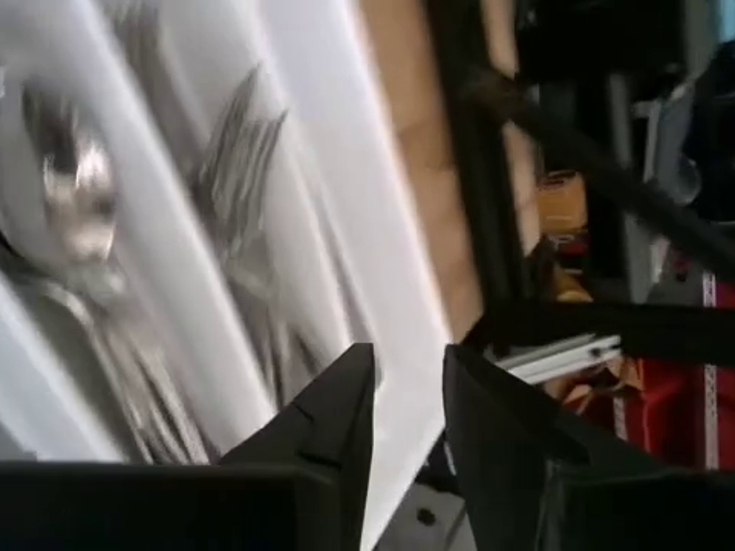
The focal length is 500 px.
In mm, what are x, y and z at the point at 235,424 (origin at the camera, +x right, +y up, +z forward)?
(-58, -65, 214)

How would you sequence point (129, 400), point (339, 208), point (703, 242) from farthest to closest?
point (703, 242) → point (339, 208) → point (129, 400)

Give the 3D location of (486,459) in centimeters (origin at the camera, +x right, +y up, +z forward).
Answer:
(1.8, -2.8, 7.5)

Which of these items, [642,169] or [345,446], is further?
[642,169]

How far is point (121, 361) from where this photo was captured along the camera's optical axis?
175mm

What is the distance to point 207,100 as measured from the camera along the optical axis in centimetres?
20.4

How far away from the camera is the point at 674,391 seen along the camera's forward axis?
2169mm

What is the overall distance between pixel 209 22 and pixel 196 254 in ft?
0.29

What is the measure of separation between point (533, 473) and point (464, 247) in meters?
0.38

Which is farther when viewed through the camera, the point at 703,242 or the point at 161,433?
the point at 703,242

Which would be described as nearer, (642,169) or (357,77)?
(357,77)

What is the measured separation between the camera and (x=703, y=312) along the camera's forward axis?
0.37 meters

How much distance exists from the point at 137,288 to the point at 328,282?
0.283 feet

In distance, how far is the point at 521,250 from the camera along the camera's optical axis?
0.48 m

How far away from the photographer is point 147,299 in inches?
7.25

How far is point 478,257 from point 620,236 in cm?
39.3

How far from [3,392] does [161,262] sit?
63 millimetres

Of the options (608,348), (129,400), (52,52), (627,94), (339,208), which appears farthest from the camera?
(627,94)

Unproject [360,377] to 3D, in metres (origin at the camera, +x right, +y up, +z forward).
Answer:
(-0.001, -0.017, 0.085)

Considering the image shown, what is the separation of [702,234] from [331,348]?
0.27 m

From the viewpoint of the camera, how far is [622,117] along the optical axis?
673 millimetres

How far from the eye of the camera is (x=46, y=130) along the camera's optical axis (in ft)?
0.46

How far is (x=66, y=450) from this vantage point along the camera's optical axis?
0.527 ft
